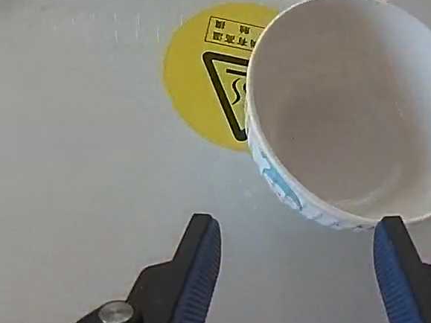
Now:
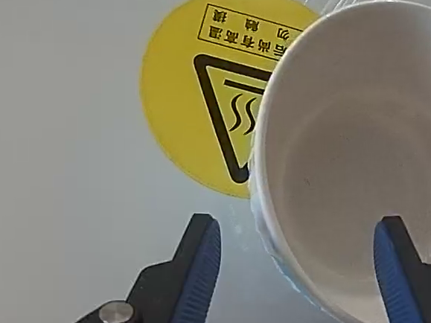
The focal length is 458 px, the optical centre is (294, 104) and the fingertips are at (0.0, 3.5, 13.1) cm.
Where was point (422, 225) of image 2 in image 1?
[385, 167]
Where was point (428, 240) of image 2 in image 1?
[390, 178]
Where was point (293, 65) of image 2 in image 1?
[265, 49]
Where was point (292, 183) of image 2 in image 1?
[280, 141]
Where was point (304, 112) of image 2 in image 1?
[280, 86]
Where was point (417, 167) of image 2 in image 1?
[376, 123]
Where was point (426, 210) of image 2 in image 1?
[387, 156]
